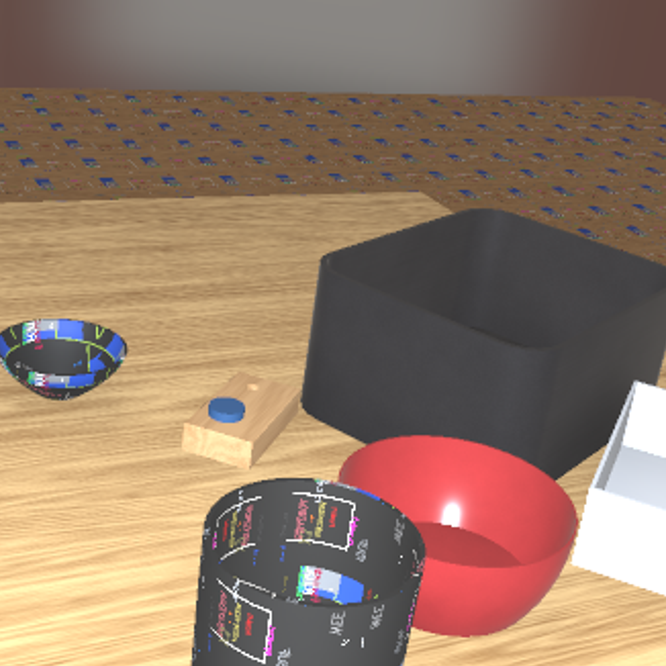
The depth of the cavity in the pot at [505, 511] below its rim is 52 mm.
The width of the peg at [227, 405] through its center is 24 mm.
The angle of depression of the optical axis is 24°.
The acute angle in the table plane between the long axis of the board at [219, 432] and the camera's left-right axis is 71°.
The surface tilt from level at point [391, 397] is 90°.
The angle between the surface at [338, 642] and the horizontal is 89°.
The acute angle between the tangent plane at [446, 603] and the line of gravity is 15°.
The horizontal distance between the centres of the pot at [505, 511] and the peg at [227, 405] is 188 mm.
